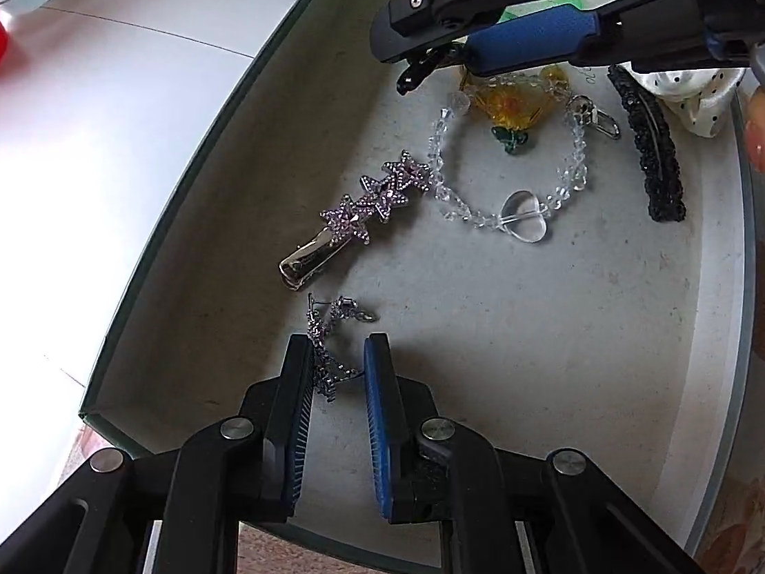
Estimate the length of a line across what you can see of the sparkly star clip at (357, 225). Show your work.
True size ≈ 1.5 cm
Edges: (338, 203), (369, 239)
Size in the image = sqrt((369 - 338)^2 + (239 - 203)^2) = 48 px
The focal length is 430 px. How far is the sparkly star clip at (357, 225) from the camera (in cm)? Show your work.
Distance = focal length * true size / size in the image = 430 * 1.5 / 48 = 13.4 cm
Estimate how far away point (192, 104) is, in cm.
82.2
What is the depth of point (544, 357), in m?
0.131
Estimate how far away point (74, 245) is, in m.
0.722
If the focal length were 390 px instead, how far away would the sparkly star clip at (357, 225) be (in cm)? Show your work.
Distance = focal length * true size / size in the image = 390 * 1.5 / 48 = 12.2 cm
